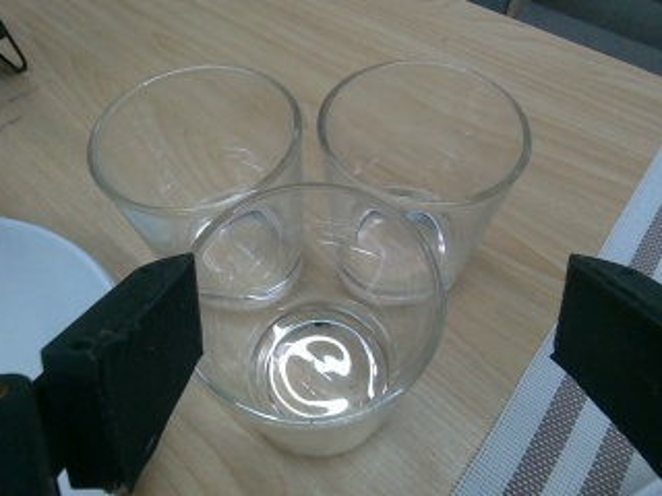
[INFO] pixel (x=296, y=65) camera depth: 30.8 centimetres
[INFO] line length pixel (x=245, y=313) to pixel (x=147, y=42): 23.4 centimetres
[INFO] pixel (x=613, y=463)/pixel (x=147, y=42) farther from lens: pixel (x=147, y=42)
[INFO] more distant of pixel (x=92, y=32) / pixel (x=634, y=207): pixel (x=92, y=32)
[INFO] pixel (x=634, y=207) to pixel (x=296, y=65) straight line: 22.5 centimetres
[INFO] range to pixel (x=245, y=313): 20.8 centimetres
